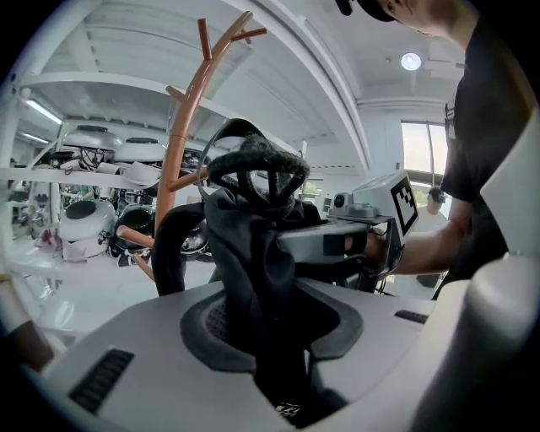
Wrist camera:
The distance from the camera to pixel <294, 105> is 1.6 m.
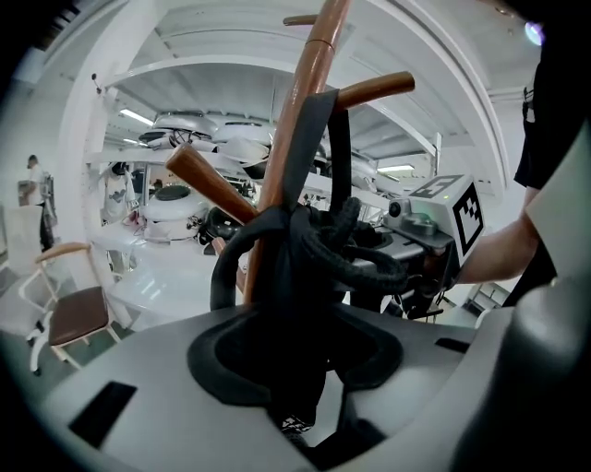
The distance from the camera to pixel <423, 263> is 0.1 m.
